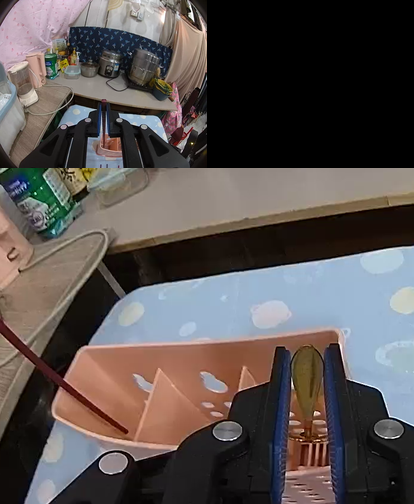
Query: how far away is the pink utensil holder at (186,381) from the camera in this shot
No need to be exact. Tell me briefly.
Result: The range from the camera to the pink utensil holder at (186,381) is 249 millimeters.
Query: Please report the distance between the lens and the amber spoon at (308,378). No need to be exact. Tell me briefly.
Result: Along the camera's viewing axis, the amber spoon at (308,378) is 121 millimeters out.
Query: What depth does the camera see the point at (274,473) at? No need to be exact. Tell me briefly.
Result: The point at (274,473) is at a depth of 72 millimeters.
